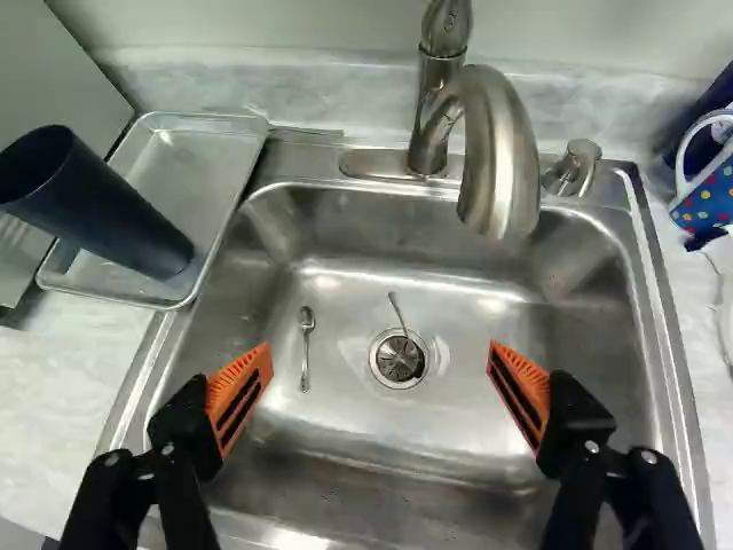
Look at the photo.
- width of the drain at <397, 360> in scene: 10.5 centimetres
